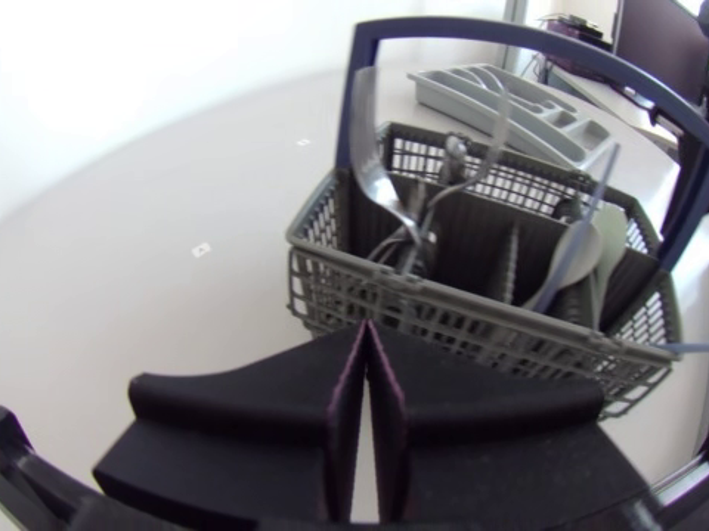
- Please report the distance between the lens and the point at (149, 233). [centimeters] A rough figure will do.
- 33 cm
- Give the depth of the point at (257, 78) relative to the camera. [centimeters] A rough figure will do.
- 61 cm
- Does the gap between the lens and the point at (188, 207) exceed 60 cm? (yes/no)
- No
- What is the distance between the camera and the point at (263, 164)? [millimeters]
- 419 mm
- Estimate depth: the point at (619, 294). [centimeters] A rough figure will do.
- 21 cm
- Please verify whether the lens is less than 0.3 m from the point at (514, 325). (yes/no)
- Yes
